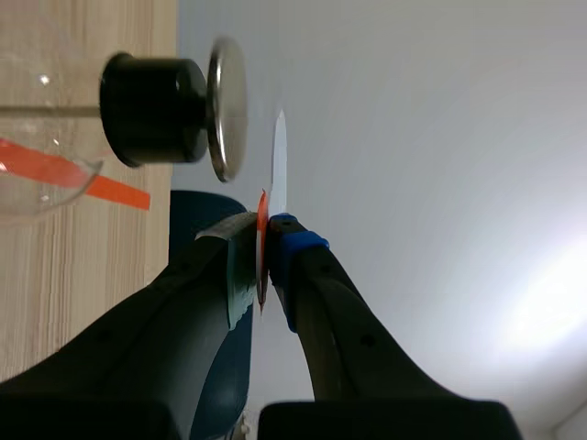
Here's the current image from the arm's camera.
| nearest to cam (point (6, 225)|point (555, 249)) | point (6, 225) |
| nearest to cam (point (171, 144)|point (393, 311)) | point (171, 144) |
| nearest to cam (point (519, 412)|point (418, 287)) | point (418, 287) |
